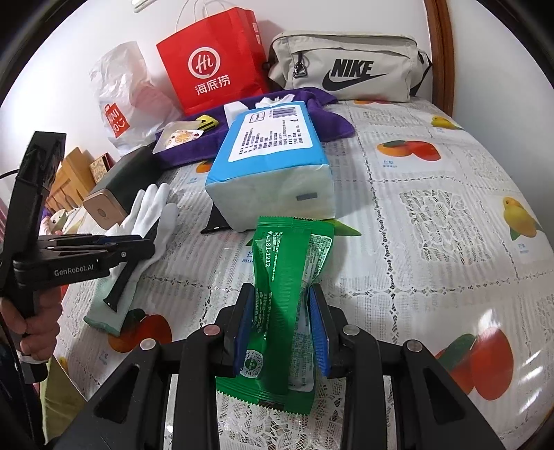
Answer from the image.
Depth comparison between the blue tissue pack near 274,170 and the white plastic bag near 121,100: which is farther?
The white plastic bag.
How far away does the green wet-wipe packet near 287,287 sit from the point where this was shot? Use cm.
~11.2 cm.
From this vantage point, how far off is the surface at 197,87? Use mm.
~401 mm.
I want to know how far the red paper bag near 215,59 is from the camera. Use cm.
~34.3 cm.
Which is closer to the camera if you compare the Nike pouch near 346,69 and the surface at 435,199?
The surface at 435,199.
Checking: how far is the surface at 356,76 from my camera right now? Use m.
~0.327 m.
